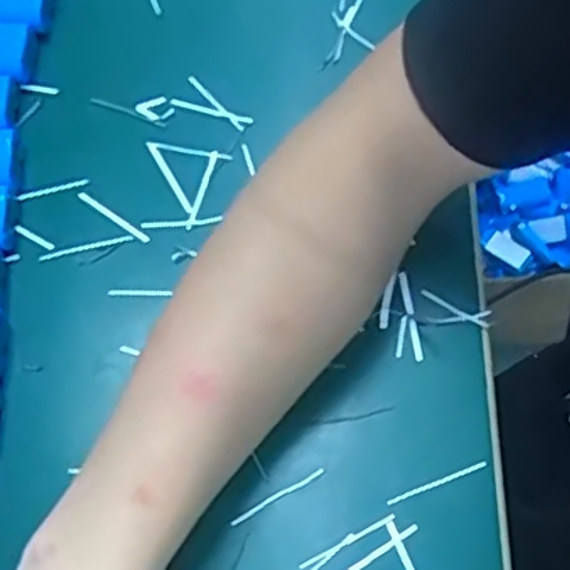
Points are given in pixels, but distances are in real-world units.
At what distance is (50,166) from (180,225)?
0.272 feet

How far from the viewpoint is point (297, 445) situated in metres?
0.39

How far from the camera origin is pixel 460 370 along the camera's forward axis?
39.9 cm

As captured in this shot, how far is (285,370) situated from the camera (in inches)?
14.16

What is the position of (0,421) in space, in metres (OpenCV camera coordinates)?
(-0.142, 0.069, 0.406)

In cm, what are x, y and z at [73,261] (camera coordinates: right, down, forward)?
(-11.3, -1.1, 44.8)

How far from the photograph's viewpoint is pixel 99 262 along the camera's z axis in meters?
0.45

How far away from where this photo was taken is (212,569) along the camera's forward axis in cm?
36.1

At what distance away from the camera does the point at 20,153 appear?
0.47 meters

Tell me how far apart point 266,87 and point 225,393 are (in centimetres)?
31.4

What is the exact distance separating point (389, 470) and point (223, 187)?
0.18m

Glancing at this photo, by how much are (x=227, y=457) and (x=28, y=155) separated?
0.751 feet

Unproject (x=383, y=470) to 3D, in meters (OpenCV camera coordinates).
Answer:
(0.048, 0.089, 0.379)

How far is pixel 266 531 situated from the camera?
369 millimetres

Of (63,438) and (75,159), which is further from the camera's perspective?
(75,159)

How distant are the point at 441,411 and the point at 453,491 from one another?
4.1 cm

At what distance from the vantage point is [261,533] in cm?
36.9

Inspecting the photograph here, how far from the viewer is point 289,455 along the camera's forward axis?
0.39m

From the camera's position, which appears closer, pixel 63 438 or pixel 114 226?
pixel 63 438

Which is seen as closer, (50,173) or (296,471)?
(296,471)

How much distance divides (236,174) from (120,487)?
0.674 feet
